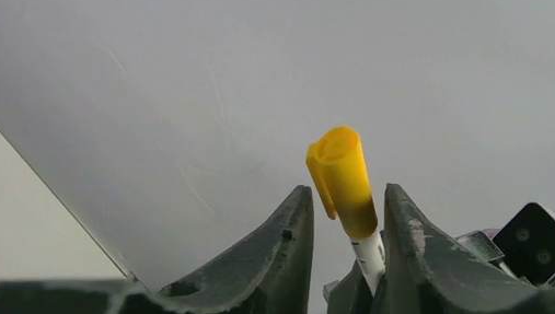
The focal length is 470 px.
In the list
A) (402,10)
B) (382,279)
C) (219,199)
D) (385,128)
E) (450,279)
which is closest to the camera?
(450,279)

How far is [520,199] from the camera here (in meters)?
0.73

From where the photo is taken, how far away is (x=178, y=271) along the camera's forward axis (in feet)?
2.71

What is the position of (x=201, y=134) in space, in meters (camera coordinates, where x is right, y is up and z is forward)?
(-0.113, 0.037, 0.758)

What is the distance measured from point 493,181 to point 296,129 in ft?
1.08

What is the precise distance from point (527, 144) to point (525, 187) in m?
0.07

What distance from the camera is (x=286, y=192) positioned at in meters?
0.77

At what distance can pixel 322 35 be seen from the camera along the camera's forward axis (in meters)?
0.69

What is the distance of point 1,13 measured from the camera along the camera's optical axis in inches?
29.15

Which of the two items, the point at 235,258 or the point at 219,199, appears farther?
the point at 219,199

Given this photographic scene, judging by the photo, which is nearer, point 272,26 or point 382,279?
point 382,279

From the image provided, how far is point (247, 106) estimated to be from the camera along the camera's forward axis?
2.418 ft

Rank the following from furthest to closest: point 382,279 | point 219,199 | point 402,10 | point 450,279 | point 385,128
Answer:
point 219,199 > point 385,128 > point 402,10 > point 382,279 > point 450,279

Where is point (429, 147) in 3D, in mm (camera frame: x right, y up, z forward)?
(241, 15, 723)

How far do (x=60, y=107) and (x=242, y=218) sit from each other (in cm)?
32.2

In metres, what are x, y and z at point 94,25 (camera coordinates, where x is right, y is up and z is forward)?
(-0.263, 0.193, 0.730)

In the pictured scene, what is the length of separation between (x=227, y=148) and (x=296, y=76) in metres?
0.16

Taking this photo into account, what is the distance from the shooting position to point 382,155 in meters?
0.73

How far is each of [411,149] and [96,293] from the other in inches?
28.60

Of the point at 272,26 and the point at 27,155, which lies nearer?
the point at 272,26

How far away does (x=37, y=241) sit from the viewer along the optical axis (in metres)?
0.65

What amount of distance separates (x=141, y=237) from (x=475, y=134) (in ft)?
1.85

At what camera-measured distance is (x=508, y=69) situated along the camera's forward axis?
67.4cm
